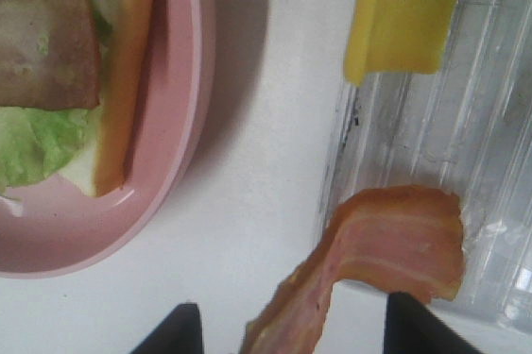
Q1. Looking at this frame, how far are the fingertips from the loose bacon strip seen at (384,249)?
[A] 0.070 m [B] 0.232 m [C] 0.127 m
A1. A

